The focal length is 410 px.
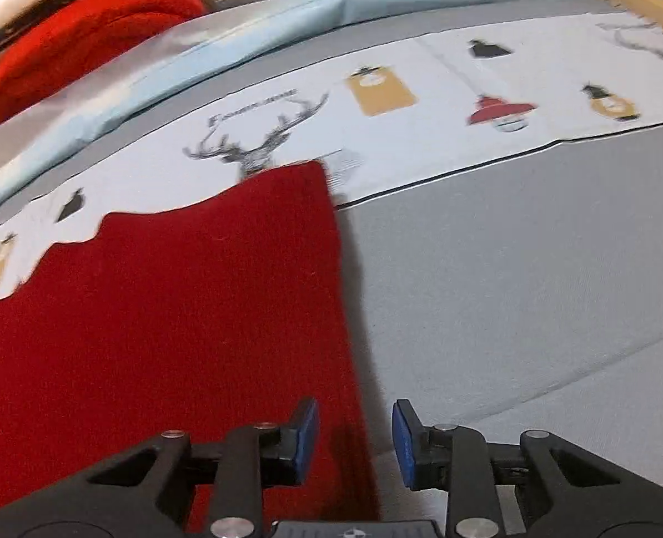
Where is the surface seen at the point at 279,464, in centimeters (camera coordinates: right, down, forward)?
(-1.3, 4.6, 9.0)

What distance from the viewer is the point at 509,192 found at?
309 mm

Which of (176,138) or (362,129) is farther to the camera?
(176,138)

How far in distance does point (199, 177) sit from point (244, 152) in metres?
0.057

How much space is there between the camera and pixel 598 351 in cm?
21.3

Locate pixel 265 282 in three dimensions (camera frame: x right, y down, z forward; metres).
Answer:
(-0.038, 0.008, 0.241)

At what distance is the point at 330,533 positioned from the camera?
5.4 cm

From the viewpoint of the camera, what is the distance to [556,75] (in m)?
0.405

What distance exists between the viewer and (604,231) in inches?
10.37

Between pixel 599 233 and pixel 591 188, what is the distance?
51mm

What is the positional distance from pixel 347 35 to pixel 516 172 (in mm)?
420

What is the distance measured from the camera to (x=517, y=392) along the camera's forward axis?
21.4 centimetres

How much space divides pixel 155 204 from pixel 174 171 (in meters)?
0.056

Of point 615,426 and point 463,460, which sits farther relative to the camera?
point 615,426

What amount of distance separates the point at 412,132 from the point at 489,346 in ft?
0.775

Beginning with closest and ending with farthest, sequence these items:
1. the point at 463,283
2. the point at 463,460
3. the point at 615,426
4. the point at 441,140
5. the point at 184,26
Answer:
the point at 463,460 < the point at 615,426 < the point at 463,283 < the point at 441,140 < the point at 184,26

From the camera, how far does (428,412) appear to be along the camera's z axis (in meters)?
0.223

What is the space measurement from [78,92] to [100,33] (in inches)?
6.00

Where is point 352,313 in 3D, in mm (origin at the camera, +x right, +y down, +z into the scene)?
(14, 30, 279)

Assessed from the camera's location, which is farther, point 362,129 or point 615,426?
point 362,129

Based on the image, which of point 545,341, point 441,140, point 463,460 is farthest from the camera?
point 441,140

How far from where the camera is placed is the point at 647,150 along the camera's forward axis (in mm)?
301

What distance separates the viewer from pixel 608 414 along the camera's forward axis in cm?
18.8
